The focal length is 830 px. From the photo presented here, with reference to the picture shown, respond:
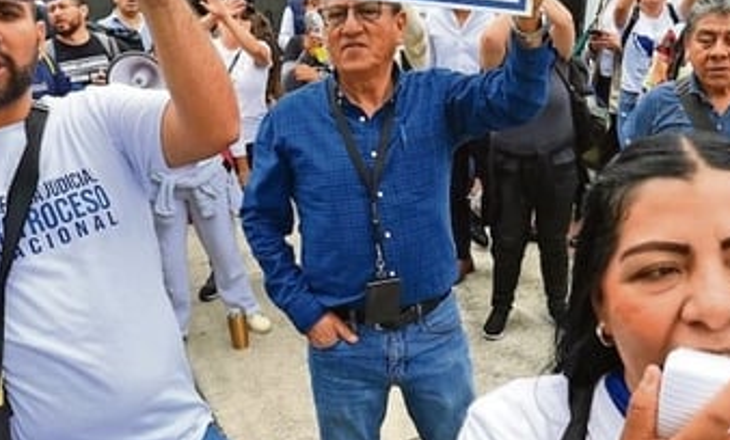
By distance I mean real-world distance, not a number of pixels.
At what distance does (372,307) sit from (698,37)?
5.36 feet

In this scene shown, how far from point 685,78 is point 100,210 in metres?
2.26

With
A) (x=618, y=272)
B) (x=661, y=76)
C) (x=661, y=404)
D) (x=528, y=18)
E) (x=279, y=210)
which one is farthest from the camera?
(x=661, y=76)

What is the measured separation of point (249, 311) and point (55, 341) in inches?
121

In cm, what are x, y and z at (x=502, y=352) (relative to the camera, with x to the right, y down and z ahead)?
(75, 72, 445)

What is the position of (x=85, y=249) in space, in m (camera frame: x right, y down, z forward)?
(-0.58, 0.07, 1.90)

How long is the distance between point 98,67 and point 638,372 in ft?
15.9

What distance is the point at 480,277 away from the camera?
559 cm

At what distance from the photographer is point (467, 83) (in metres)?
2.49

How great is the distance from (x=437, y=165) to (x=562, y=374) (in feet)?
4.47

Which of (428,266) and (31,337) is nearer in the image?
(31,337)

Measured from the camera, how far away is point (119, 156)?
2.01 meters

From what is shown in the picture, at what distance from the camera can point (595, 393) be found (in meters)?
1.10

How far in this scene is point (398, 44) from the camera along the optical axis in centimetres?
261

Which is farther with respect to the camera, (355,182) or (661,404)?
(355,182)

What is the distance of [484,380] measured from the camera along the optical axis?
13.6 feet

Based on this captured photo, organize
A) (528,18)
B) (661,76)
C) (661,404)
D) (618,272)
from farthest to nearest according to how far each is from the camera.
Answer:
1. (661,76)
2. (528,18)
3. (618,272)
4. (661,404)

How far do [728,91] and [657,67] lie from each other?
1.27 meters

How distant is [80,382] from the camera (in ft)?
6.07

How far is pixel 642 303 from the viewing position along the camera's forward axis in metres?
0.96

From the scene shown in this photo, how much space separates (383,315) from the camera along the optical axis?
96.1 inches

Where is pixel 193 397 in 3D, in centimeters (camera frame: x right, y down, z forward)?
(-39, 42, 204)

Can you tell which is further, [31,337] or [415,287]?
[415,287]
